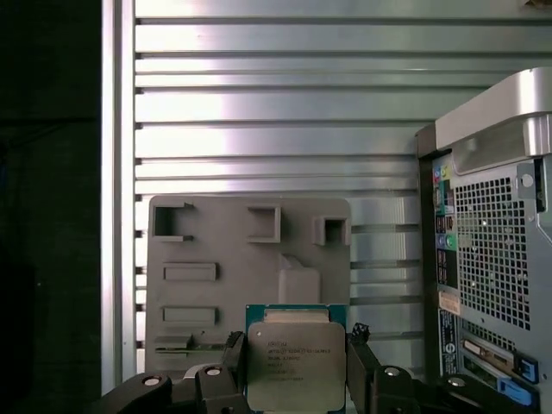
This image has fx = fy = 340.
### Estimate the extra distance from the camera to the grey tray near x=224, y=250 compared with the computer case near x=492, y=258.
A. 90 mm
B. 151 mm
A

### Compare the depth of the silver slatted table near x=259, y=85 and the cpu near x=296, y=368. Which is farther?
A. the silver slatted table
B. the cpu
A

### What depth does the camera see point x=73, y=19 at?
A. 2213 mm
B. 1217 mm
B

### Compute the depth of point x=92, y=345 in camera coordinates.
A. 1184 mm
B. 1995 mm
A

### Which of these two is further from the camera: point x=490, y=97, point x=141, y=253?
A. point x=490, y=97
B. point x=141, y=253
B

### Looking at this photo, what's the depth of point x=34, y=355?
A. 2221 mm
B. 4183 mm
C. 7878 mm
D. 1179 mm
D

### How far back from the lens is point x=138, y=224?
A. 82 mm
B. 374 mm
C. 175 mm
B

### Can you tell how far point x=71, y=285 is from the camera?
A. 1998 mm
B. 1190 mm
C. 708 mm
D. 422 mm
B

